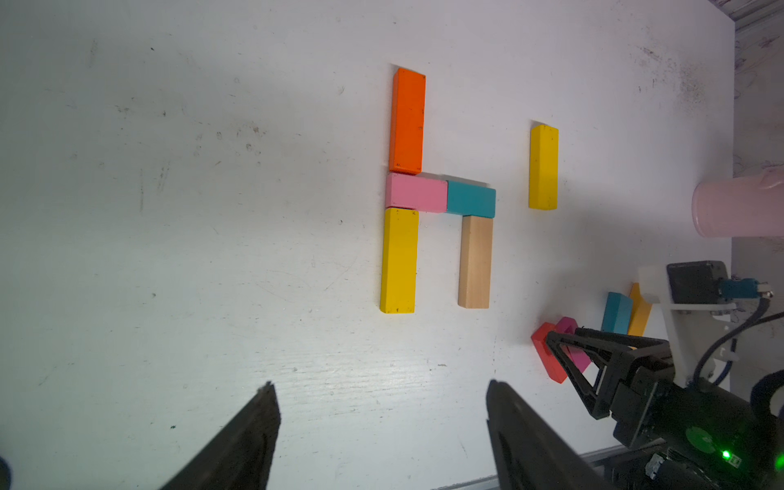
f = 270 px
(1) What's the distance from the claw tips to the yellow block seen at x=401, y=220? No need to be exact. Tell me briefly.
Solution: Approximately 7 inches.
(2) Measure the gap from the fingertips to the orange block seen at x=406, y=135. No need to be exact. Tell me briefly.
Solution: 8 inches in a straight line.
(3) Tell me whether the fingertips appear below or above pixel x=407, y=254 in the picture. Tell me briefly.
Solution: The fingertips appear below pixel x=407, y=254 in the picture.
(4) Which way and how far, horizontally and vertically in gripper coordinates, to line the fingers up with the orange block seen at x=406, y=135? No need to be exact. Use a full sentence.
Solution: It's 1 inch right and 2 inches up in the gripper's frame.
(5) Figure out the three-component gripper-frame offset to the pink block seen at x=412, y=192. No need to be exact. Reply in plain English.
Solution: 1 inch to the right, 0 inches up and 7 inches forward to reach the pink block seen at x=412, y=192.
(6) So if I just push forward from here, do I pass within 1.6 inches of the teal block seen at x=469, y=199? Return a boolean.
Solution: false
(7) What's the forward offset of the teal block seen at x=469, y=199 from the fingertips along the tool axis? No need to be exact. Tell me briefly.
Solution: Roughly 8 inches.
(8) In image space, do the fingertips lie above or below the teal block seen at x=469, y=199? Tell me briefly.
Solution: In the photo, the fingertips are below the teal block seen at x=469, y=199.
